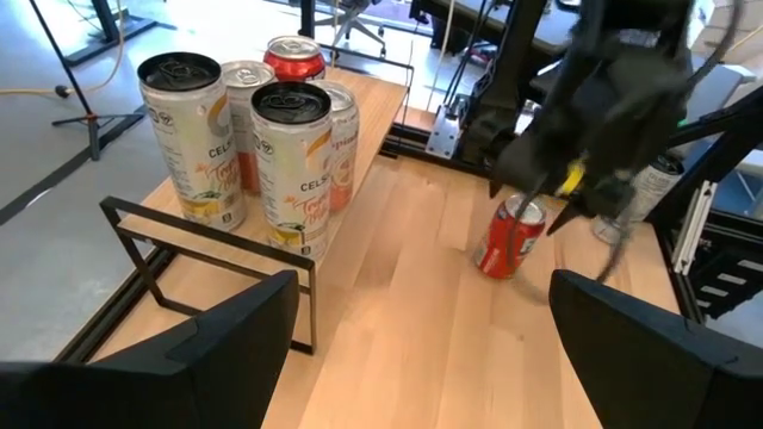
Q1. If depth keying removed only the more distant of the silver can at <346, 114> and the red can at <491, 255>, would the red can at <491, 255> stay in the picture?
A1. No

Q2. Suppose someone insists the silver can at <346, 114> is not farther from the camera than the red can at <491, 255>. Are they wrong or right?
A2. Right

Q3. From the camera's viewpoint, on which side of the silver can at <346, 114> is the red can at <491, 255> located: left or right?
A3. Right

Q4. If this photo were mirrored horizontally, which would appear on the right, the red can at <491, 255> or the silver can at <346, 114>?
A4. The silver can

